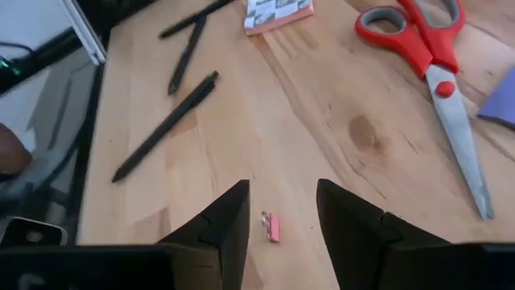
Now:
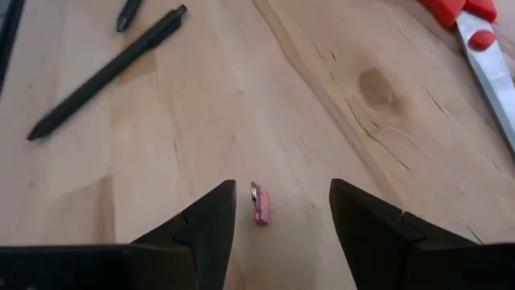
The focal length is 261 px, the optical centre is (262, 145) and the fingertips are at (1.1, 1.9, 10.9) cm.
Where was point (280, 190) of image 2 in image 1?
[286, 216]
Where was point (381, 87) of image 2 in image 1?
[366, 131]
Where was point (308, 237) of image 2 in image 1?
[307, 251]
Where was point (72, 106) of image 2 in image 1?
[139, 156]
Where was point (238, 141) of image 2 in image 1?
[257, 179]
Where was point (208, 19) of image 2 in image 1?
[235, 81]
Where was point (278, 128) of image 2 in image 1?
[286, 167]
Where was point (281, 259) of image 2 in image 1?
[287, 269]
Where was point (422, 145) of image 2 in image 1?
[397, 178]
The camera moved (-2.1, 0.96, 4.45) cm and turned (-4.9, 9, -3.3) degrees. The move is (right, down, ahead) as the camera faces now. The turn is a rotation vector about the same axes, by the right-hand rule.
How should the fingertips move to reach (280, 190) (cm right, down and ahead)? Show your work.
In image 1: (286, 216)
Lens distortion: small
Corrected for the turn = (286, 216) rotated by (4.9, -9, 3.3) degrees = (241, 192)
Disparity in x = 241 - 280 = -39 px
Pixels from centre = 241 - 262 = -21 px
Depth = (focal length * move right - pixels from centre * move ahead) / disparity = (261 * (-2.1) - (-21) * 4.45) / (-39) = (-548.1 - (-93.45)) / (-39) = -454.65 / (-39) = 11.7 cm
Right of the camera = (x - centre x) * depth / focal length = (280 - 262) * 11.7 / 261 = 0.8 cm
Down from the camera = (y - centre y) * depth / focal length = (190 - 145) * 11.7 / 261 = 2.0 cm
Offset = (right, down, depth) - fingertips = (0.8, 2.0, 11.7) - (1.1, 1.9, 10.9) = (-0.3, 0.1, 0.8) cm
Between the fingers? maybe
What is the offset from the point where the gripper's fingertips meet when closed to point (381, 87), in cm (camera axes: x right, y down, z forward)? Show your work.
In image 1: (366, 131)
Lens distortion: small
Corrected for the turn = (366, 131) rotated by (4.9, -9, 3.3) degrees = (323, 114)
Disparity in x = 323 - 381 = -58 px
Pixels from centre = 323 - 262 = 61 px
Depth = (focal length * move right - pixels from centre * move ahead) / disparity = (261 * (-2.1) - 61 * 4.45) / (-58) = (-548.1 - 271.45) / (-58) = -819.55 / (-58) = 14.1 cm
Right of the camera = (x - centre x) * depth / focal length = (381 - 262) * 14.1 / 261 = 6.4 cm
Down from the camera = (y - centre y) * depth / focal length = (87 - 145) * 14.1 / 261 = -3.1 cm
Offset = (right, down, depth) - fingertips = (6.4, -3.1, 14.1) - (1.1, 1.9, 10.9) = (5.3, -5.0, 3.2) cm
Between the fingers? no
